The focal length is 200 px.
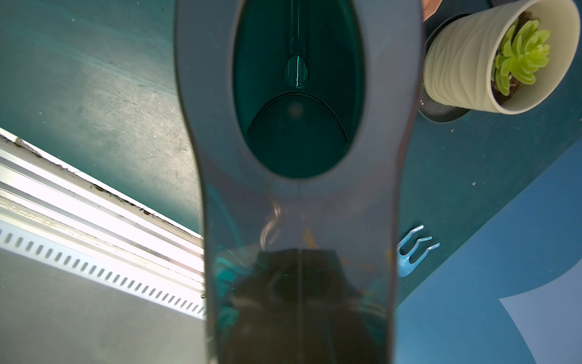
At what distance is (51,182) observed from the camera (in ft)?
0.841

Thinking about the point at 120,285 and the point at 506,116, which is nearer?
the point at 120,285

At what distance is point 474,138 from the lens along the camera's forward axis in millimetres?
359

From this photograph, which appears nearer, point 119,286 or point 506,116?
point 119,286

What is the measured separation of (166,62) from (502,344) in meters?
0.692

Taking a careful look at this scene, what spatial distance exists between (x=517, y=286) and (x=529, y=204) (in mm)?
153

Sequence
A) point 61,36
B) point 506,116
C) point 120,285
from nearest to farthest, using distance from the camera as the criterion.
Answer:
1. point 61,36
2. point 120,285
3. point 506,116

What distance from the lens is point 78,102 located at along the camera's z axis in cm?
23.1

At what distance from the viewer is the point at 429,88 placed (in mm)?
286

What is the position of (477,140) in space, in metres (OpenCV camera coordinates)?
(0.332, -0.054, 0.362)

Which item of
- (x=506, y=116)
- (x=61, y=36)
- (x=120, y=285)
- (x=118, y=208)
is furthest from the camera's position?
(x=506, y=116)

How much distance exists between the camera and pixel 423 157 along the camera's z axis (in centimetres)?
35.2

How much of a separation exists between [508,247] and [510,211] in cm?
7.1

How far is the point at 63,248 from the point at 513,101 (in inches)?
24.25

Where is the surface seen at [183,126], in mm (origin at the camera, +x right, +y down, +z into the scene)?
(-137, -55, 261)

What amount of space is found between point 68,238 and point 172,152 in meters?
0.191

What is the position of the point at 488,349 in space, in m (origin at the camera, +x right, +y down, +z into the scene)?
(0.380, 0.316, 0.393)

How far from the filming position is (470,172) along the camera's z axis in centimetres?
38.5

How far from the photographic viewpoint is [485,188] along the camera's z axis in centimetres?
40.9

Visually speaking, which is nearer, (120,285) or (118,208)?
(118,208)

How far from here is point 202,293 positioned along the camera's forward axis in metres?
0.364

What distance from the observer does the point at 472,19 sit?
0.234m

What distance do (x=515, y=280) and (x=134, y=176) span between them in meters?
0.674
